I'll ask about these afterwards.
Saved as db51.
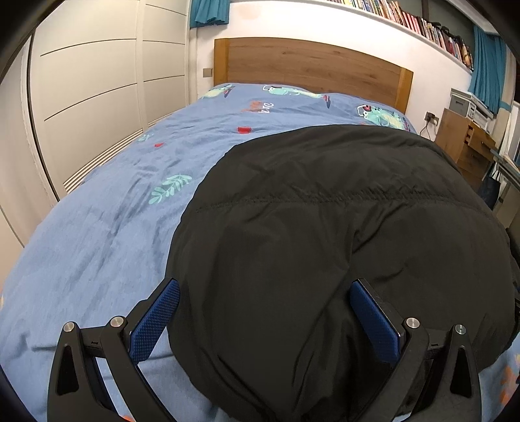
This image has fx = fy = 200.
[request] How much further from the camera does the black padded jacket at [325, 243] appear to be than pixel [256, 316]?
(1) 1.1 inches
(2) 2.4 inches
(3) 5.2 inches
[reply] (1)
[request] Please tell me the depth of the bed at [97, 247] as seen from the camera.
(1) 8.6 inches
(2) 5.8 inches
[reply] (1)
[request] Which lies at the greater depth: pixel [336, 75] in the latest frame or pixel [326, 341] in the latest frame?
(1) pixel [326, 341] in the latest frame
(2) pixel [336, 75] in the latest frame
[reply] (2)
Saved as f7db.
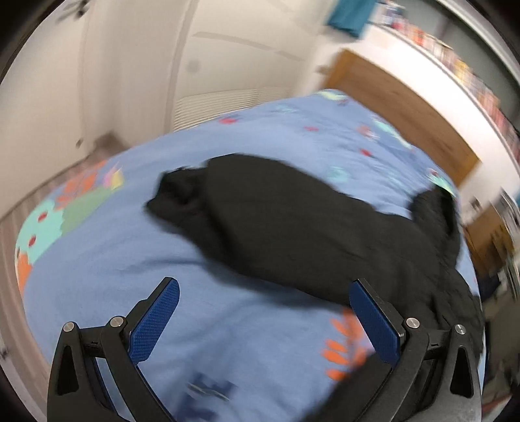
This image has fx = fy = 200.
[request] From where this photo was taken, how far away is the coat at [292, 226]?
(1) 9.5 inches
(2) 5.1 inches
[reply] (1)
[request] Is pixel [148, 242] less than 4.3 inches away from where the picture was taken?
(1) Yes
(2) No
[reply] (2)
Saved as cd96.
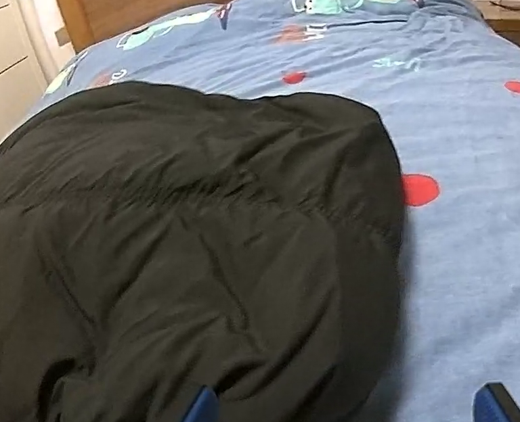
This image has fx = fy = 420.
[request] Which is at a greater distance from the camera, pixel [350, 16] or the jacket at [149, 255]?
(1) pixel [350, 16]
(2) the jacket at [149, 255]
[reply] (1)
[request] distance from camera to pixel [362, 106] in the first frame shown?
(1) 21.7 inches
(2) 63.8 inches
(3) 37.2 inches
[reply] (3)
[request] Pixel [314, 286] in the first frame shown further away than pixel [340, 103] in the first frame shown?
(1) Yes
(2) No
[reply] (2)
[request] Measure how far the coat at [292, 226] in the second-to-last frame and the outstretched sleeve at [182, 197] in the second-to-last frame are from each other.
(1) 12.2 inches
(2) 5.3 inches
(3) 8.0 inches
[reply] (2)
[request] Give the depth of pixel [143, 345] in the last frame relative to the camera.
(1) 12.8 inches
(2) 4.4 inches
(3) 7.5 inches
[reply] (3)
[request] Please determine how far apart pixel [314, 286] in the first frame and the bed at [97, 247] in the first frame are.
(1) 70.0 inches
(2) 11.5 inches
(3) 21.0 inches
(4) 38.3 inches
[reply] (2)
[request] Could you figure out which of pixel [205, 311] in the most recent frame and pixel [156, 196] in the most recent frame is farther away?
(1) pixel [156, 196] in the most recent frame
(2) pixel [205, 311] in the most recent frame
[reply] (1)
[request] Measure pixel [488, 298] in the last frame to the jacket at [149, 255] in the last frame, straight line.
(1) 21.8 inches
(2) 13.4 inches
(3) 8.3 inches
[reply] (3)
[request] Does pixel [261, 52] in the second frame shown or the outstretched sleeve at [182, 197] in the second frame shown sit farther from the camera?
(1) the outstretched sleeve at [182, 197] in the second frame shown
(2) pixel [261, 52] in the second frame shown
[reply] (2)
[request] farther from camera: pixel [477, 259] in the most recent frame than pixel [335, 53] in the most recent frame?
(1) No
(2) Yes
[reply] (1)
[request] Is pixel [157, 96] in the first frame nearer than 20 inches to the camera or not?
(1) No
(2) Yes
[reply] (1)
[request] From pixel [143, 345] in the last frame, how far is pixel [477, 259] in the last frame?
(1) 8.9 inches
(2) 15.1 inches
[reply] (1)
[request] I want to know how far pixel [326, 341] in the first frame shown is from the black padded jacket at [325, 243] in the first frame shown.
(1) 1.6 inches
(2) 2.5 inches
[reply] (2)
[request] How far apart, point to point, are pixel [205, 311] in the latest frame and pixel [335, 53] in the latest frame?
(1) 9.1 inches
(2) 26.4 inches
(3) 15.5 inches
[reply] (2)
